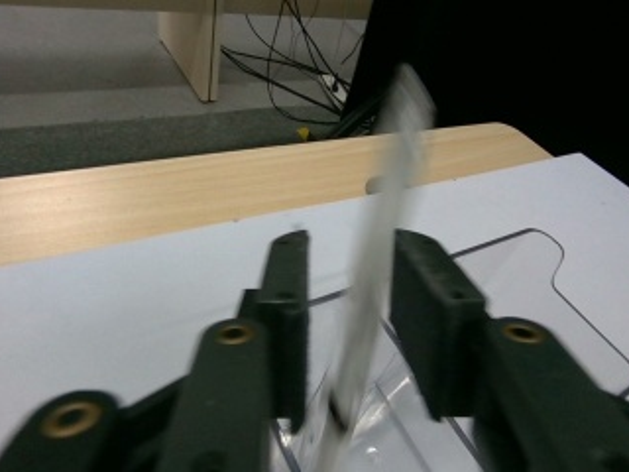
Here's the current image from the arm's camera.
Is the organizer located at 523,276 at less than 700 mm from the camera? Yes
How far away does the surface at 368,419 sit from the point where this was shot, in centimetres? Roughly 20.3 cm.
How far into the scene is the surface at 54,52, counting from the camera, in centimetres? 165.5 cm or so.
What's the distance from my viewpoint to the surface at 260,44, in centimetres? I'd estimate 197.5 cm.
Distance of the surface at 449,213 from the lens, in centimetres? The camera is 33.5 cm from the surface at 449,213.
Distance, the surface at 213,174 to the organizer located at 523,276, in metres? It's about 0.244 m.
